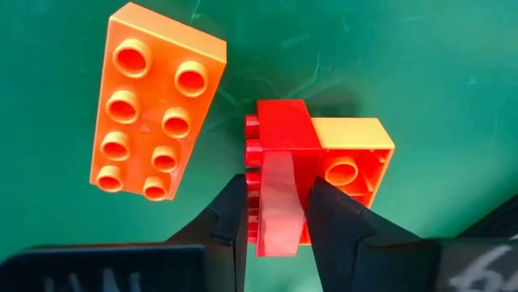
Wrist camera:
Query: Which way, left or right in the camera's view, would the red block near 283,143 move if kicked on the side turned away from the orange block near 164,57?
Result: left
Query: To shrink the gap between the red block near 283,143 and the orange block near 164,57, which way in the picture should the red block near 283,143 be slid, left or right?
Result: left
